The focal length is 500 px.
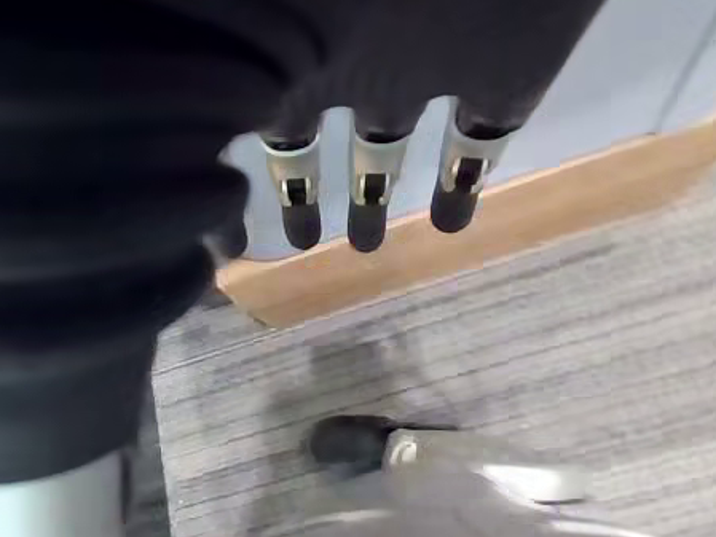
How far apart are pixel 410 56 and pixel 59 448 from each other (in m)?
0.077

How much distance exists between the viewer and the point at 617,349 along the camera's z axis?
2.052 ft

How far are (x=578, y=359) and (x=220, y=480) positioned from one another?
44.3 centimetres

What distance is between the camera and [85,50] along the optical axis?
0.135ft

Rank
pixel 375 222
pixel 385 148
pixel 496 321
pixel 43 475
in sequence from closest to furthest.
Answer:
pixel 43 475 → pixel 385 148 → pixel 375 222 → pixel 496 321

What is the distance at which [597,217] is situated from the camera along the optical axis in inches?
25.13

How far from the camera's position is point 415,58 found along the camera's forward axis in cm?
8.4

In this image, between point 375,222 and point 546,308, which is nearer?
point 375,222

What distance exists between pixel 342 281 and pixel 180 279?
0.519 m

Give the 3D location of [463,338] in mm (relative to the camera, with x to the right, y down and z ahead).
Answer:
(125, 86, 632)

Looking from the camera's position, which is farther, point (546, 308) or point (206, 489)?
point (546, 308)

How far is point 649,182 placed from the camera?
58.7 cm

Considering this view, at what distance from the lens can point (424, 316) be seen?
2.106ft

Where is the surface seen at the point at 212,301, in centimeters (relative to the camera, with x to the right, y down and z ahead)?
(-19.2, 4.4, 64.6)

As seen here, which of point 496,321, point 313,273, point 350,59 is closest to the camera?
point 350,59

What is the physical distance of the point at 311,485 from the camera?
57.8cm

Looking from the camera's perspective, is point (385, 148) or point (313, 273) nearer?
point (385, 148)

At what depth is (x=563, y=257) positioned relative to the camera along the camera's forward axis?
659 mm

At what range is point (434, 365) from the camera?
623 mm

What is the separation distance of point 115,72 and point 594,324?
664 mm

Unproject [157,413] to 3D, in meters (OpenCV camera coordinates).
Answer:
(-0.254, 0.185, 0.603)

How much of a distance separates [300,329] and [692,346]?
44.2 centimetres

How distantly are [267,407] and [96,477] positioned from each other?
1.818ft
